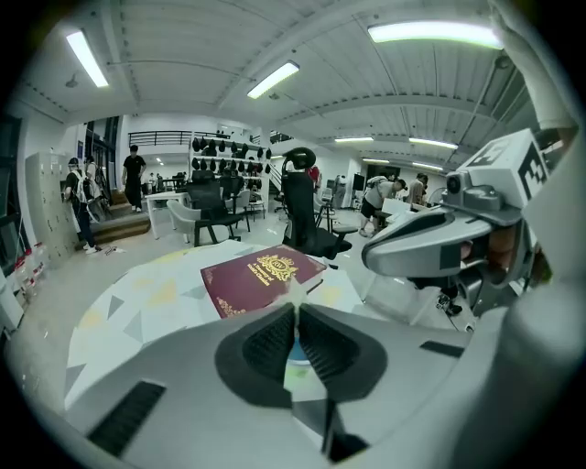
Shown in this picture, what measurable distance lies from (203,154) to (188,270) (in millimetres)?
3181

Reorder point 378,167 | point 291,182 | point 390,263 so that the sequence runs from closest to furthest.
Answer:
point 390,263
point 291,182
point 378,167

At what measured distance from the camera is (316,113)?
250.6cm

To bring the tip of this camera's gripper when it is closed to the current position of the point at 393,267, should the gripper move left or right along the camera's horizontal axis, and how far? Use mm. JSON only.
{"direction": "right", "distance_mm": 77}

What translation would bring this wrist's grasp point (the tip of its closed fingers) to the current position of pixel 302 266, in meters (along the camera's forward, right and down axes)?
(0.183, 0.012, 0.013)

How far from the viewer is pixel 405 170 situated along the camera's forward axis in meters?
4.562

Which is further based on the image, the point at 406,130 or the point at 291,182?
the point at 406,130

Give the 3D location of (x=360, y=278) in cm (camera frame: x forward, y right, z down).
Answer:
(159.3, 83.9, 54.5)

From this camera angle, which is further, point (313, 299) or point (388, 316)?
point (388, 316)

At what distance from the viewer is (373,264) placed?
4.50 inches

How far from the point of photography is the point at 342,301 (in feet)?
0.883

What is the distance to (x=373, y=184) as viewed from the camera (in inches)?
101.66

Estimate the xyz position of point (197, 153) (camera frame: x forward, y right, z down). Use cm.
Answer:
(226.0, -197.8, -169.6)

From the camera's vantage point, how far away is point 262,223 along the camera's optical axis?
10.001ft

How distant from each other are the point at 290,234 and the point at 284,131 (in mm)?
4166

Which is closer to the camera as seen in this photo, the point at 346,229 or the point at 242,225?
the point at 346,229

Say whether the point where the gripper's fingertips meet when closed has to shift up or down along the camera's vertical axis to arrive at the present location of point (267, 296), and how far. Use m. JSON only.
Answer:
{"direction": "down", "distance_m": 0.042}

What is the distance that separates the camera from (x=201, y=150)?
230.1 centimetres

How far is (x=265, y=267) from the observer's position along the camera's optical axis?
0.896 feet

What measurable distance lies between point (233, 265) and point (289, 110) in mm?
4125

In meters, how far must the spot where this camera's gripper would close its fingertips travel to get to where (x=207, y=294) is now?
0.239

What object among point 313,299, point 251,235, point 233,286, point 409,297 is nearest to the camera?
point 233,286

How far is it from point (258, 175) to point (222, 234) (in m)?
2.724

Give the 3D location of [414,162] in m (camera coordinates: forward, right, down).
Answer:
(3.870, 4.576, -2.770)

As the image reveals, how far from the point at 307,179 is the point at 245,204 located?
1.611 metres

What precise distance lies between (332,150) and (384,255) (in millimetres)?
6062

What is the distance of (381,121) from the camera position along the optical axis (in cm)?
249.2
